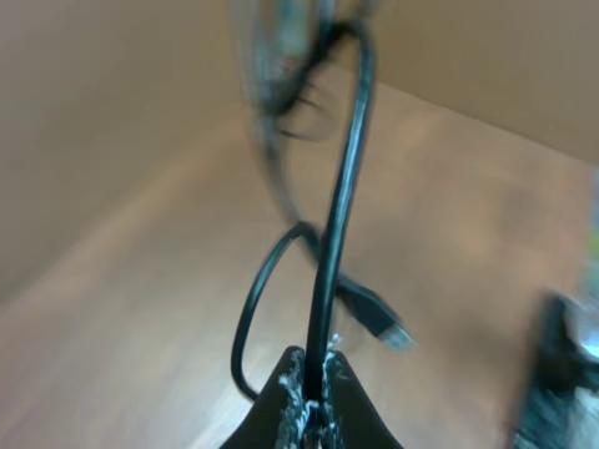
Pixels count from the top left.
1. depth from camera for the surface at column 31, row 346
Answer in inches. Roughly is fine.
23 inches
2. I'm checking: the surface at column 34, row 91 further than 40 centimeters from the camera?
Yes
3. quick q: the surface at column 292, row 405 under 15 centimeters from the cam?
Yes
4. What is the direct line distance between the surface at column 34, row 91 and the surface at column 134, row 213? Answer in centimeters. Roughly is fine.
25 centimeters
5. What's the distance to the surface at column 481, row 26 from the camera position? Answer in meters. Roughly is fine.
0.79 meters
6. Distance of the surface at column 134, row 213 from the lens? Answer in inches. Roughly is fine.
29 inches
